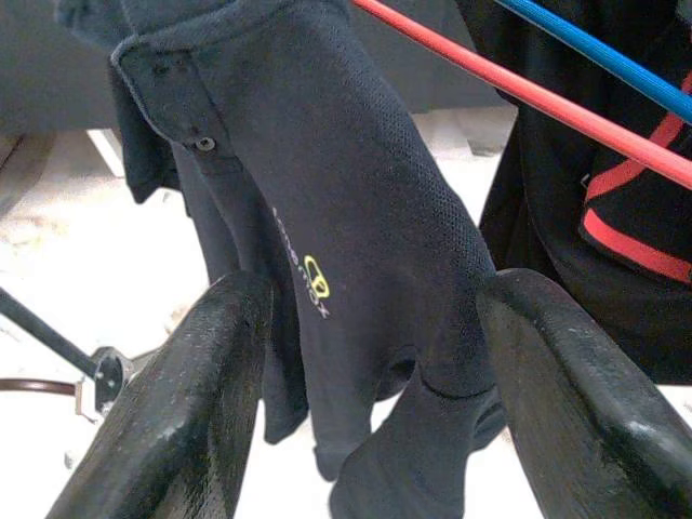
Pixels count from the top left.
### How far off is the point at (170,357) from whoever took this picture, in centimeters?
The depth is 6.3 centimeters.

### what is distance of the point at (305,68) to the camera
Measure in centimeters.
I'd say 15.3 centimeters.

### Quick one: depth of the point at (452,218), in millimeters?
Around 126 millimeters.

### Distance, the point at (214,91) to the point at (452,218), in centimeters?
The distance is about 11.3 centimeters.

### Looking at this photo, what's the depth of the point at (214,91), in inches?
7.0 inches or so.

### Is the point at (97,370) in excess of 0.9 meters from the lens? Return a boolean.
False

